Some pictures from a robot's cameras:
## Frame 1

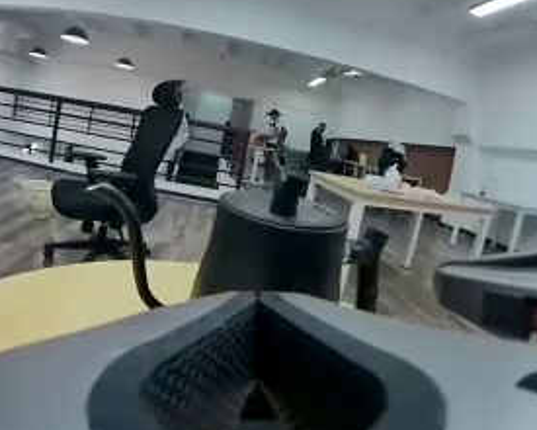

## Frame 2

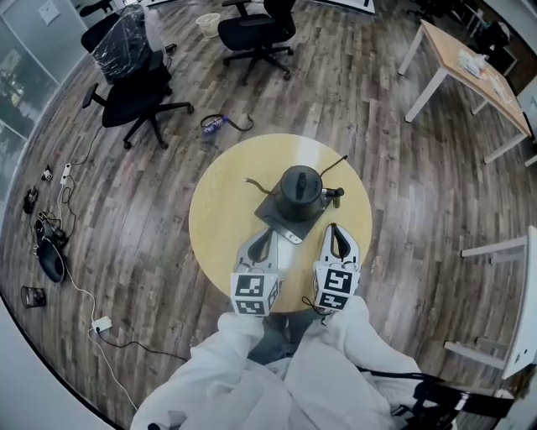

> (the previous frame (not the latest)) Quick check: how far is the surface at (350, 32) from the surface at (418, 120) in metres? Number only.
2.60
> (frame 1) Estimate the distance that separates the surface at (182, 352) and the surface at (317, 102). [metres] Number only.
5.92
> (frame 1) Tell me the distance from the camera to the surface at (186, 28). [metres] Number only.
3.11
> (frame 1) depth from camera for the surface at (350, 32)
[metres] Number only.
3.50
